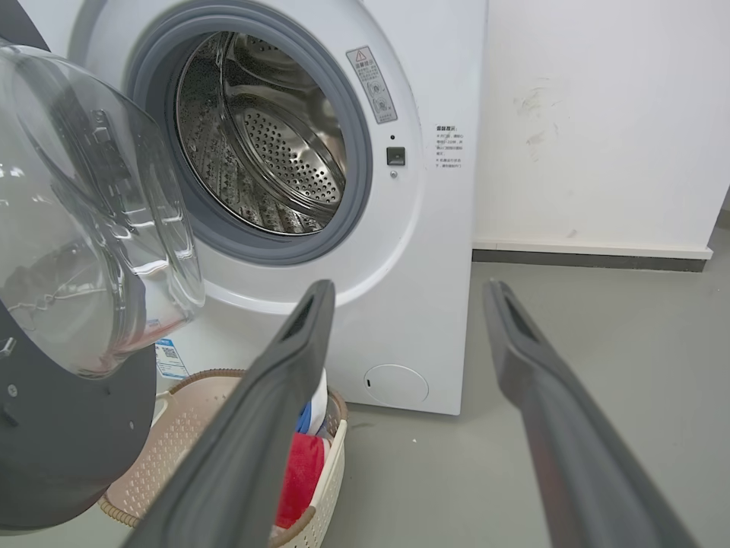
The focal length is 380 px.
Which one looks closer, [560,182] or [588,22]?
[588,22]

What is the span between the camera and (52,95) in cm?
28.7

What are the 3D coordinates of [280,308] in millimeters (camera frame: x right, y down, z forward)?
(-135, 55, 620)

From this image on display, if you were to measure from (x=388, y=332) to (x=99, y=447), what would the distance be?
383 millimetres

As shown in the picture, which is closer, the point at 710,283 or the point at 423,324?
the point at 423,324

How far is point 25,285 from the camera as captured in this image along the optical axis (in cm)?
23.7

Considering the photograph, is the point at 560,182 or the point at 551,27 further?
the point at 560,182

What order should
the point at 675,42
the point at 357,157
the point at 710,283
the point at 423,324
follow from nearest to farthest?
the point at 357,157 < the point at 423,324 < the point at 675,42 < the point at 710,283

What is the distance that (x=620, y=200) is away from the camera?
3.046ft

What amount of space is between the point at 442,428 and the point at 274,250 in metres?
0.43

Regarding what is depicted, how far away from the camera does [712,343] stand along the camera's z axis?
747 mm

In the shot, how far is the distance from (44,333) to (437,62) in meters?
0.39

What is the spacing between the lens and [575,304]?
0.91 metres

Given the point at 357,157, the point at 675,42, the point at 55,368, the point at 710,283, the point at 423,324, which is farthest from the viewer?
the point at 710,283

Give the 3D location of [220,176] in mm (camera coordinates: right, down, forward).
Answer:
(-295, -200, 798)

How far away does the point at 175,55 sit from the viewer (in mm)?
487

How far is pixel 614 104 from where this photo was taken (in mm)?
824

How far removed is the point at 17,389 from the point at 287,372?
0.736ft

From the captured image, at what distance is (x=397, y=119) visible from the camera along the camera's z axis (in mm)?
430

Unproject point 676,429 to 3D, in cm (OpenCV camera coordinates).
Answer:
(54.5, 27.5, 60.3)

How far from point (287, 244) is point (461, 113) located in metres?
0.32

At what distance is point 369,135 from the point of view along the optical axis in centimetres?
45.2

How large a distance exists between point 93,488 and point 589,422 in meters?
0.33
